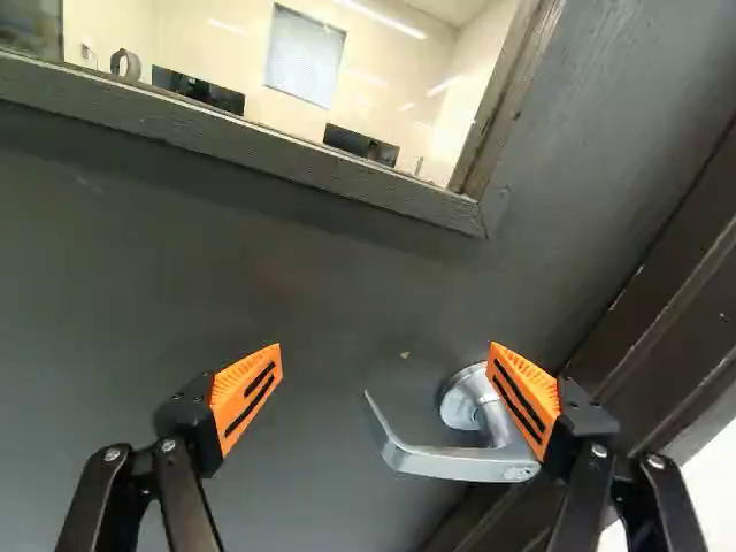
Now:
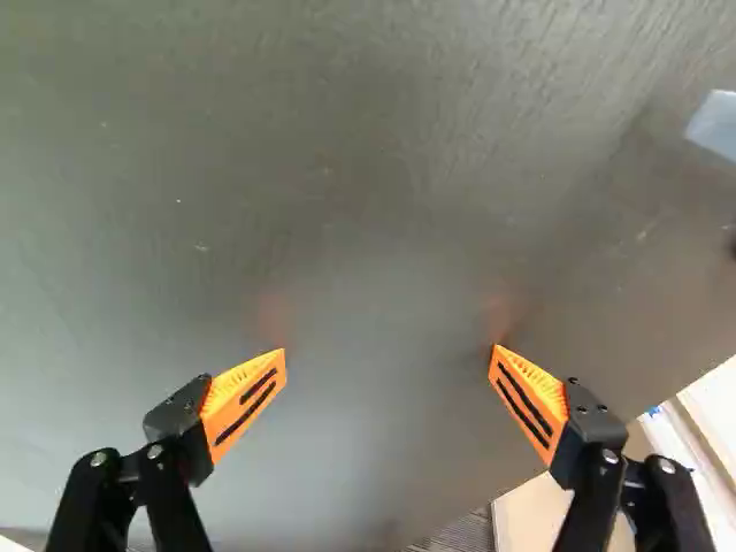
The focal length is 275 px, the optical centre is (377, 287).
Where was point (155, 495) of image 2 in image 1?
on the gripper
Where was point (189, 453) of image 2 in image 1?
on the gripper
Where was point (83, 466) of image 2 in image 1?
on the gripper
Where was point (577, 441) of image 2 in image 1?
on the gripper
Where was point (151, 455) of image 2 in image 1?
on the gripper
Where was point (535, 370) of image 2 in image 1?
moved
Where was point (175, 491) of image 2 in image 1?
on the gripper
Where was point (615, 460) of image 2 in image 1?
on the gripper
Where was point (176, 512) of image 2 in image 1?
on the gripper
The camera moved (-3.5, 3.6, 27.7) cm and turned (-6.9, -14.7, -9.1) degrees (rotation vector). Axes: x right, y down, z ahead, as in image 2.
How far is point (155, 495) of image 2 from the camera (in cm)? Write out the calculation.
Same point in image 1: it moves with the camera, so can't triangulate
Depth ≈ 8.9 cm
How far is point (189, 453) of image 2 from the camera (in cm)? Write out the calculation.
Same point in image 1: it moves with the camera, so can't triangulate
Depth ≈ 10.5 cm
